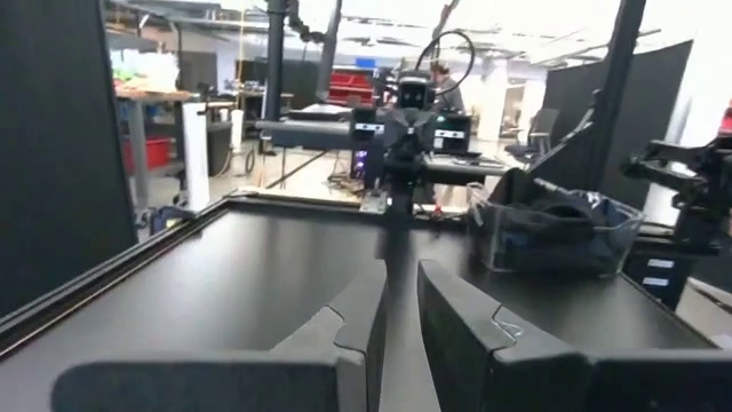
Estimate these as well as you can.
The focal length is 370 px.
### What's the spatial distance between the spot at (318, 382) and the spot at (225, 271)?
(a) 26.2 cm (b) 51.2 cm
b

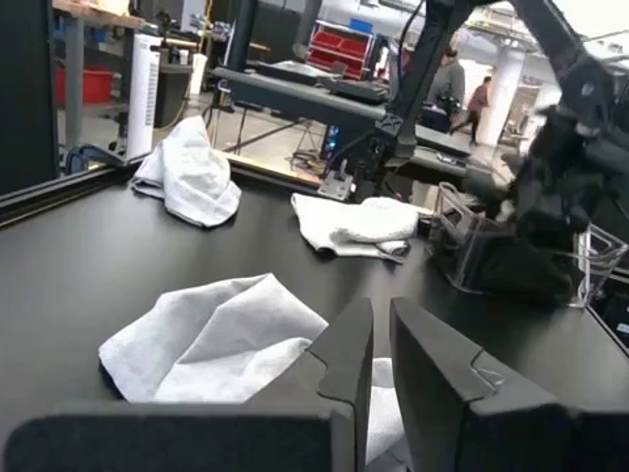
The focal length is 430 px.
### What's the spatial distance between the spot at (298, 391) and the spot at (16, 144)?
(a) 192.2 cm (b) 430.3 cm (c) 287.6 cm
a

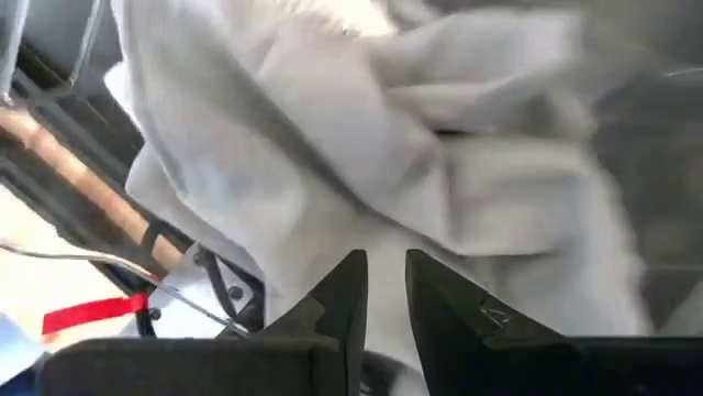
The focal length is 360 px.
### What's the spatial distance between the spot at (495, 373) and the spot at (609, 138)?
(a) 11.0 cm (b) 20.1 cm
b

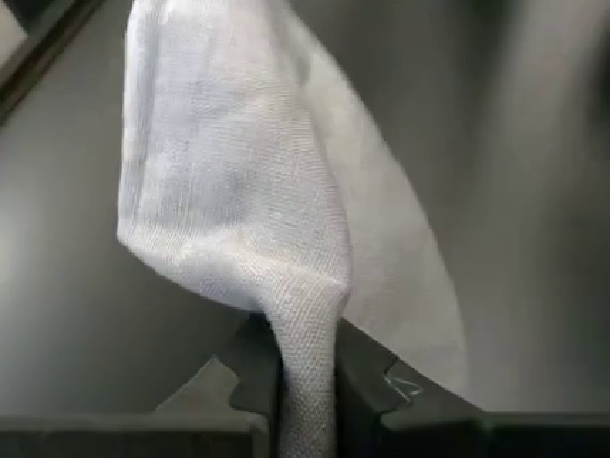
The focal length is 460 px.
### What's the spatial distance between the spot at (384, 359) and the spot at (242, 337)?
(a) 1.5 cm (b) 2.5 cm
b

